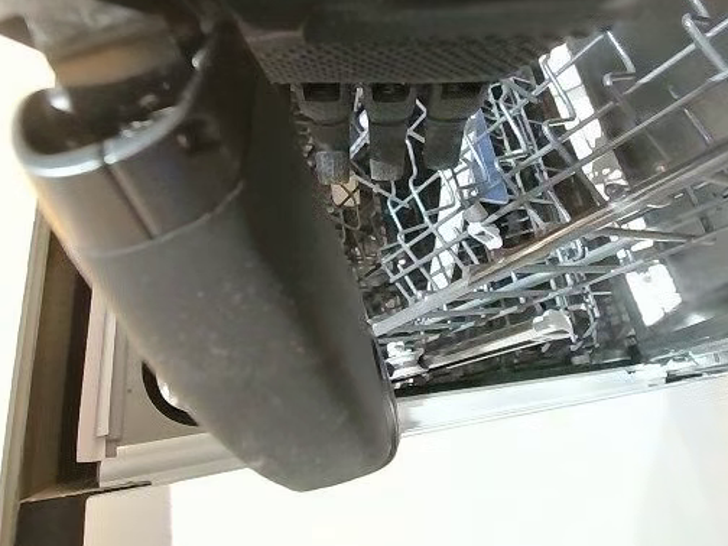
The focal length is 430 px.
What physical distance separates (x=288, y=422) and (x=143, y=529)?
18.0 cm

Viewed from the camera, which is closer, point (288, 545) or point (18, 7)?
point (18, 7)

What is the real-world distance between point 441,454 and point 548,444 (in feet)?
0.384

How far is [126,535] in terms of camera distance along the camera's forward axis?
19.6 cm

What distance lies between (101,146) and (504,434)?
0.359 meters

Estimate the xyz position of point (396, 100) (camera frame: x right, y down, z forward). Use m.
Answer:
(0.009, -0.050, 0.123)

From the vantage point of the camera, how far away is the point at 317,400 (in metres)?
0.070

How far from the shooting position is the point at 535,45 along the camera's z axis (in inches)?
2.48

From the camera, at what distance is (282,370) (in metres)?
0.062

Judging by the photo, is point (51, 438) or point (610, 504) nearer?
point (51, 438)

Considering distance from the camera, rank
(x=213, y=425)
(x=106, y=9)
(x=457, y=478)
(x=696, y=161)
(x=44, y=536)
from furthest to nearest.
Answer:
(x=457, y=478)
(x=44, y=536)
(x=696, y=161)
(x=213, y=425)
(x=106, y=9)

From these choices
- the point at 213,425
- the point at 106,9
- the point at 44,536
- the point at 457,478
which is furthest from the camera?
the point at 457,478

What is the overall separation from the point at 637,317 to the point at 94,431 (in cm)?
52.9

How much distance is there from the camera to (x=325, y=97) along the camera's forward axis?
0.369 feet

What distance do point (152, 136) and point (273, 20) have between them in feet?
0.084

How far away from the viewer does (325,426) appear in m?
0.075

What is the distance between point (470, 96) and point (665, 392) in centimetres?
48.8

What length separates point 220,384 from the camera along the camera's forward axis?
0.204 ft

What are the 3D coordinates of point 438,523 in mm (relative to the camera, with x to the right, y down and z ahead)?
(47, 159, 283)

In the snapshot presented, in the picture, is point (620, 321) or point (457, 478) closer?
point (457, 478)

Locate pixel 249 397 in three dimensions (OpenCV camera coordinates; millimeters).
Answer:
(-17, 18, 65)

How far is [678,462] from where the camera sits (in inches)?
17.39

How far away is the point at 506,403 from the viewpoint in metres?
0.387
